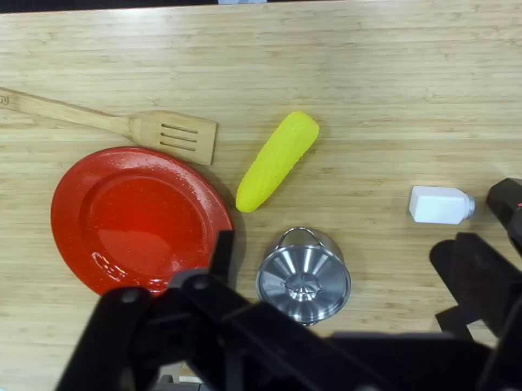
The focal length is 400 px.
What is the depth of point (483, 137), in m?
0.474
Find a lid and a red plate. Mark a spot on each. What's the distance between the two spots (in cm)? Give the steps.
Lid: pixel (303, 277), depth ≈ 50.5 cm
Red plate: pixel (138, 212), depth ≈ 55.1 cm
Difference across the image ≈ 23.7 cm
Depth difference = 55.1 - 50.5 = 4.6 cm
Distance = sqrt(difference across the image^2 + depth difference^2) = sqrt(23.7^2 + 4.6^2) = 24.1 cm
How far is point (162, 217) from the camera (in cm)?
55.1
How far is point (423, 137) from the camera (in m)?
0.480
